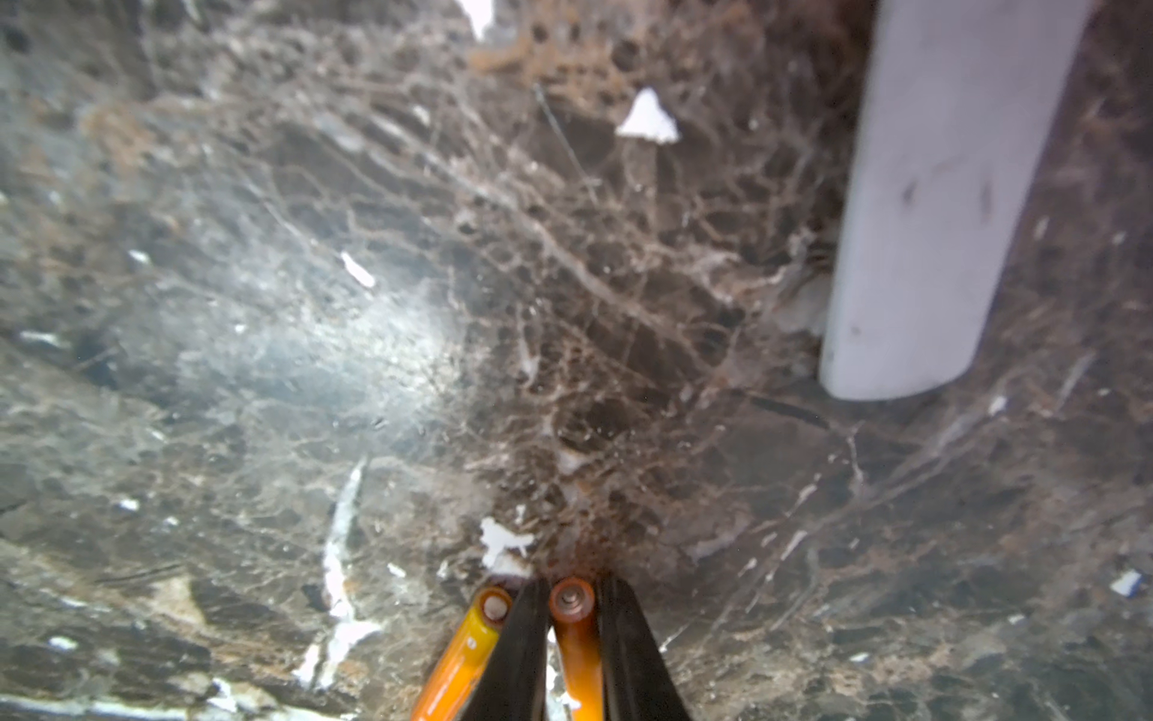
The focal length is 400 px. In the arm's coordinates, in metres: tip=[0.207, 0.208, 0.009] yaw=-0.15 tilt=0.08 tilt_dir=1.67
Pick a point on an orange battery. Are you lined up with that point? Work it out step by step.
Orange battery: pixel (458, 672)
Spot straight below the gripper: (567, 604)
Offset right in the image ≈ -0.025 m
Offset up in the image ≈ -0.014 m
Image right, in the arm's axes = (cos(yaw), sin(yaw)) = (cos(-0.15), sin(-0.15)) = (0.989, -0.149)
Image up, in the arm's axes = (-sin(yaw), cos(yaw)) = (0.149, 0.989)
Move = offset right × image right + offset up × image up = -0.025 × (0.989, -0.149) + (-0.014) × (0.149, 0.989) = (-0.027, -0.010) m
Goal = tip + move = (0.207, 0.208) + (-0.027, -0.010) = (0.180, 0.198) m
Distance to move = √((-0.027)² + (-0.010)²) = 0.029 m
Lined up (within 0.02 m)? 0.029 ≥ 0.02, so no
